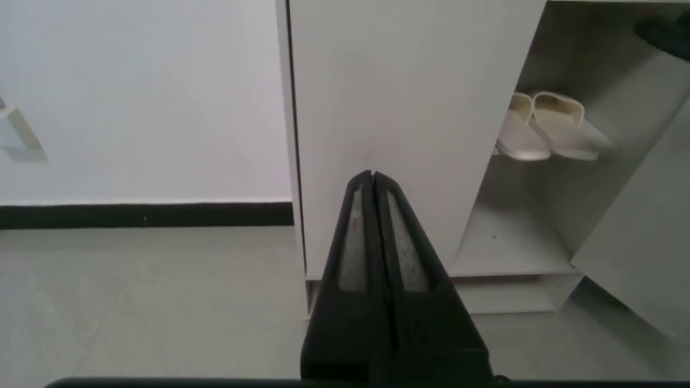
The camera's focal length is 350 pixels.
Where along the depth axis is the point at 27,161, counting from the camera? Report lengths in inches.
30 inches

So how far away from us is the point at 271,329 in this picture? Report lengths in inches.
28 inches

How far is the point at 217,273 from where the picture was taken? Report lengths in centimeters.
80 centimeters

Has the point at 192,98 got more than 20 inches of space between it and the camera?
yes

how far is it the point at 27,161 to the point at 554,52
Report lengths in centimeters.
110 centimeters

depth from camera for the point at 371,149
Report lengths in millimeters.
447 millimeters

